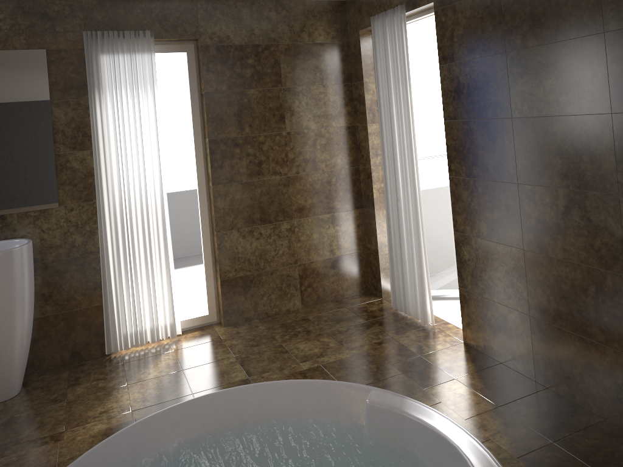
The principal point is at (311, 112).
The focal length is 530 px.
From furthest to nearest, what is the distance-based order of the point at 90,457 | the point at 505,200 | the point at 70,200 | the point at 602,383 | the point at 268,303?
the point at 268,303, the point at 70,200, the point at 505,200, the point at 602,383, the point at 90,457

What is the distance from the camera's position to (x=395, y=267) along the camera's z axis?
3992 mm

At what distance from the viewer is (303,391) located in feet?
8.57

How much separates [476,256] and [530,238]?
1.58ft

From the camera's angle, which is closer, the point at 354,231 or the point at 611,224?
the point at 611,224

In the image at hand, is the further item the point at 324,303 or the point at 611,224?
the point at 324,303

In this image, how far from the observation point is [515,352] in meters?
2.95

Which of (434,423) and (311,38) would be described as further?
(311,38)

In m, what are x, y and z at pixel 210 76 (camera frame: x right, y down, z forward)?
(-0.77, -0.28, 4.02)

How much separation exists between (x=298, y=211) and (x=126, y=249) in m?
1.33

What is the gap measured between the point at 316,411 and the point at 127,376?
141 cm

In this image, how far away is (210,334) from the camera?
3.85 m

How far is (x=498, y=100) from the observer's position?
2928 mm

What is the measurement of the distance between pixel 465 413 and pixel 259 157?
2244mm

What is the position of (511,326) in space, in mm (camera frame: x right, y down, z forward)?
(1131, 1205, 2966)

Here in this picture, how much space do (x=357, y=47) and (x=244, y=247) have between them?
1.85 metres

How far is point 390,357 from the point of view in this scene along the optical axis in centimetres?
325

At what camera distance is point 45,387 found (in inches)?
128

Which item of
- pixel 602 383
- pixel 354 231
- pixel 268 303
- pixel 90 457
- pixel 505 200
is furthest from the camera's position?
pixel 354 231

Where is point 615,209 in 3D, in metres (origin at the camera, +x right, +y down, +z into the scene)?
(1.34, 0.43, 2.33)

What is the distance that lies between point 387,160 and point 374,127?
1.47ft

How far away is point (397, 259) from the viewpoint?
12.9ft

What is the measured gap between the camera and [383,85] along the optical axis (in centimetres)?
395
